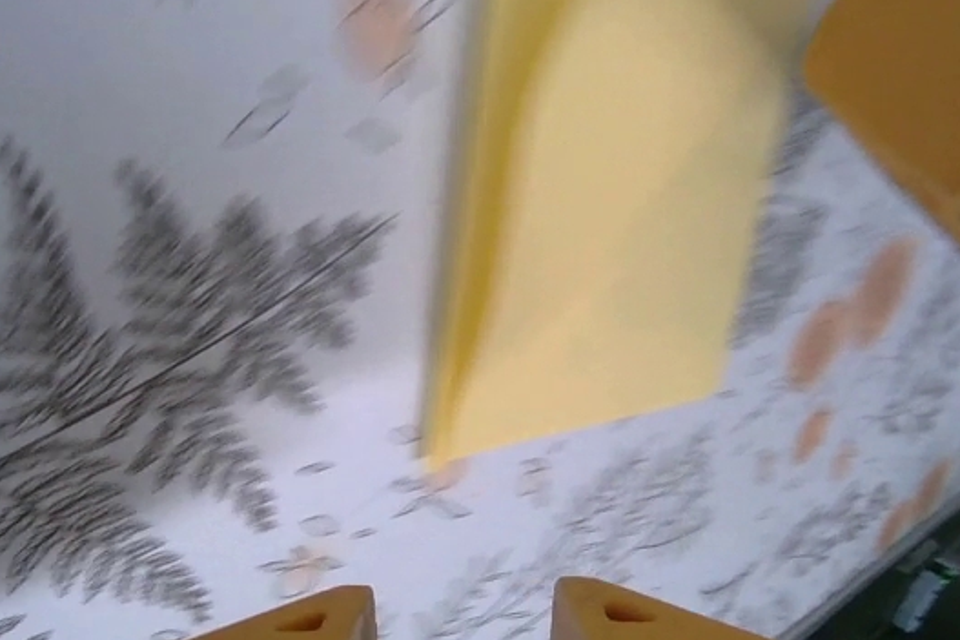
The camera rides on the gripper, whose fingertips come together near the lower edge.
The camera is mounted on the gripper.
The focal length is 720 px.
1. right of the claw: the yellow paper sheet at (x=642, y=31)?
yes
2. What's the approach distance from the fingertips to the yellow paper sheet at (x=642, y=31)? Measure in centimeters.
about 7.8 cm
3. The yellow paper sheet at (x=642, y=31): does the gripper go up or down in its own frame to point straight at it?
up
